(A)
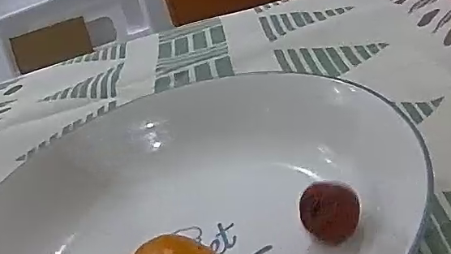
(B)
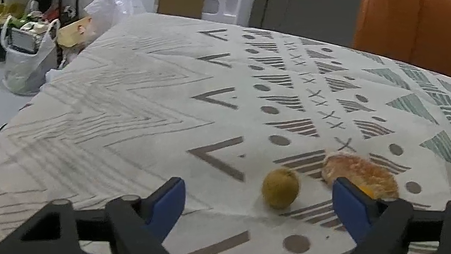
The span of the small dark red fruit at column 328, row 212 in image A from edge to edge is 0.9 in.
